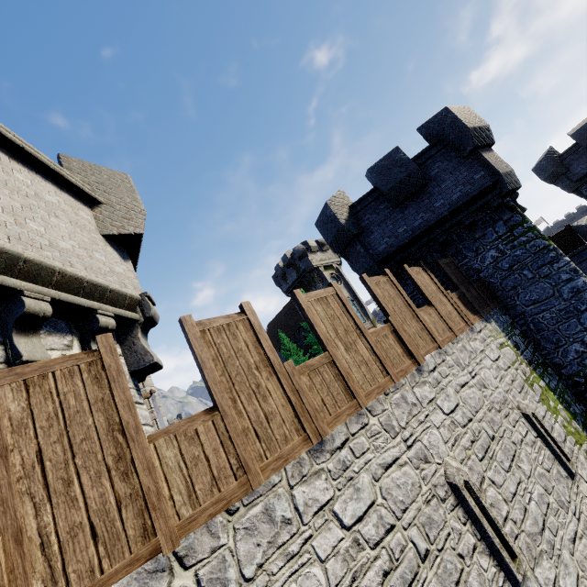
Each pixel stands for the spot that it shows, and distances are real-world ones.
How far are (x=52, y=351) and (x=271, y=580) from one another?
12.1 ft

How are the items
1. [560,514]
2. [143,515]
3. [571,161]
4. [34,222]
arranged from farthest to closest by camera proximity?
[571,161] > [560,514] > [34,222] > [143,515]

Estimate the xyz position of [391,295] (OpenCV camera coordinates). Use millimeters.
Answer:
(2245, 53, 6746)

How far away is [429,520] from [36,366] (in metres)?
5.15

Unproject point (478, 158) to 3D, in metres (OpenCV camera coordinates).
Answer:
(6.37, -4.66, 10.11)

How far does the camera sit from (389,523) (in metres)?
3.75

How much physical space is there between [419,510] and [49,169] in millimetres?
7740

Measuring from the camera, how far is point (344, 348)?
199 inches

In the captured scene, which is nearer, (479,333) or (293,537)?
(293,537)

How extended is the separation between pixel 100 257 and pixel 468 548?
7.22m

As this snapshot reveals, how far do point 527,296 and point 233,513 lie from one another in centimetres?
1071

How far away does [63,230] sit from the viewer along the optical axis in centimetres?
456

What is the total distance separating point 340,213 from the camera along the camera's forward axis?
11500 millimetres

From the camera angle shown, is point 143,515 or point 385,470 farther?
point 385,470

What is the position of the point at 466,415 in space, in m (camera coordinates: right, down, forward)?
(3.36, 2.36, 5.71)

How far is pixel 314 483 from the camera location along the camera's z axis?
11.7ft

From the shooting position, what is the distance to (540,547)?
4.77 meters

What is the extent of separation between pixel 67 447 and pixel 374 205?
36.8ft

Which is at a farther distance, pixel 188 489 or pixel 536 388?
pixel 536 388

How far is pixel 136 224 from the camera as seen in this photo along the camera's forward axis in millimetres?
6016

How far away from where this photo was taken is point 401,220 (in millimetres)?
10914

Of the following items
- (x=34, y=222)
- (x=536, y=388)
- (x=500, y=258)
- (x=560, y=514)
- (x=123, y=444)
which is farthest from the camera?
(x=500, y=258)

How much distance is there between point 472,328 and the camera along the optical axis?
784 centimetres
